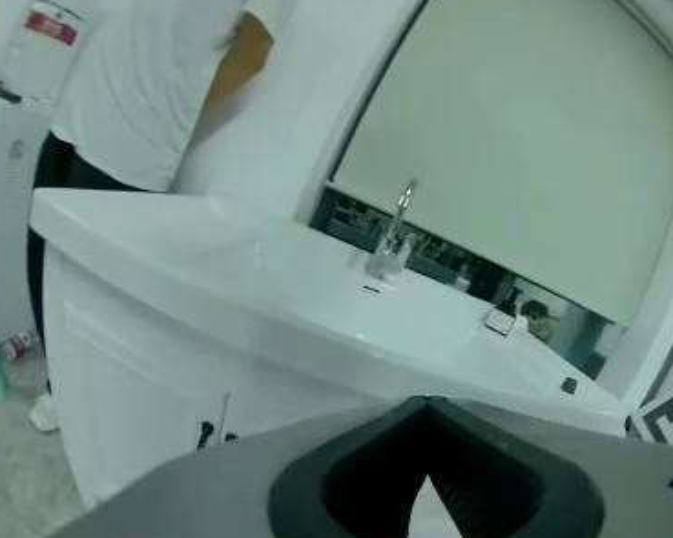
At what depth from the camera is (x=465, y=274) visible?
126.4 centimetres

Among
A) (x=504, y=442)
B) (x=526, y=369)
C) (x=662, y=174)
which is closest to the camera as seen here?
(x=504, y=442)

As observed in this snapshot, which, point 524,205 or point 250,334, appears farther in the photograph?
point 524,205

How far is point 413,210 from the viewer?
0.877 m

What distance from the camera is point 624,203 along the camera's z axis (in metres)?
0.746

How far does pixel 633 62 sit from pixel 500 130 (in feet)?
3.015

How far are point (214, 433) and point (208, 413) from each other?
35mm

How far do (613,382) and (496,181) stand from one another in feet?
3.739

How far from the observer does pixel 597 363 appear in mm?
1042

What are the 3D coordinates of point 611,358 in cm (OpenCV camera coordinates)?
(129.9, 46.0, 87.4)

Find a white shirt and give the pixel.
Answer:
(196, 42)

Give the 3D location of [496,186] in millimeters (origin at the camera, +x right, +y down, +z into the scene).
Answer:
(543, -294, 823)

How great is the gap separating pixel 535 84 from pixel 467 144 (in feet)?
1.302

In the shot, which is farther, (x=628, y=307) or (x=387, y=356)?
(x=628, y=307)

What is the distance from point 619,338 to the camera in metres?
0.866

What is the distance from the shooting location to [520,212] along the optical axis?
825 millimetres

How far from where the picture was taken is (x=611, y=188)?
748mm

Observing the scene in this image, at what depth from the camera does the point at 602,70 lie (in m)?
0.660
